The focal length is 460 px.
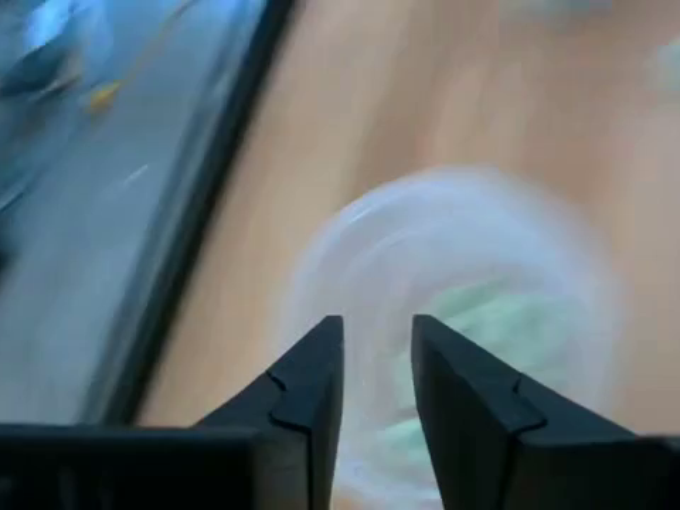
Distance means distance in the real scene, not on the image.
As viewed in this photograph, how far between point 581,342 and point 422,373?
137 mm

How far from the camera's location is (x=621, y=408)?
18.4 cm

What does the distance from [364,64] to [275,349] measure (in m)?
0.194

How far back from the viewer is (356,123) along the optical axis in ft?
0.964

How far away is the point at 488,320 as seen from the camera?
0.710 ft

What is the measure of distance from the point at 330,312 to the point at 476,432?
0.195 metres

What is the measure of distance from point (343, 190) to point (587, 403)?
6.64 inches

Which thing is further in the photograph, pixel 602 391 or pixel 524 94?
pixel 524 94

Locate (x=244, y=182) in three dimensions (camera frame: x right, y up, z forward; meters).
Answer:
(-0.069, 0.052, 0.327)

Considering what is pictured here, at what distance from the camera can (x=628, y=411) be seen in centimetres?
18.3

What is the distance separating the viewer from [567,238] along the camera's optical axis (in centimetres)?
21.3

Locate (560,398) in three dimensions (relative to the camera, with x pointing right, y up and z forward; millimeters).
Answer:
(31, -21, 66)

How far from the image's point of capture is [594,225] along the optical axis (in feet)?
0.688

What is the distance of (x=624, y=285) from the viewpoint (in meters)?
0.197

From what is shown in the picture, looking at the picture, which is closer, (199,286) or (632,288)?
(632,288)

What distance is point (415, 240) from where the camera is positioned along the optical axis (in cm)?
25.0

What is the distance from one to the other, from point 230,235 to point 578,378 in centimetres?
22.5

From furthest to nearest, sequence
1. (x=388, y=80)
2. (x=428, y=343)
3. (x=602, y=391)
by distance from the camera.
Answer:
(x=388, y=80), (x=602, y=391), (x=428, y=343)

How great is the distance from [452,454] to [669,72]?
223mm

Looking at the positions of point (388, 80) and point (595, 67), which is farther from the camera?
point (388, 80)

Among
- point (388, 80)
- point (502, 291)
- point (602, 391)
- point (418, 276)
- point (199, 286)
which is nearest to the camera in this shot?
point (602, 391)

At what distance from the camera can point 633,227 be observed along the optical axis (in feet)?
0.662

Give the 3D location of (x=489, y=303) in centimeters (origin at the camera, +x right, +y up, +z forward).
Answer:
(7.0, -2.3, 21.9)
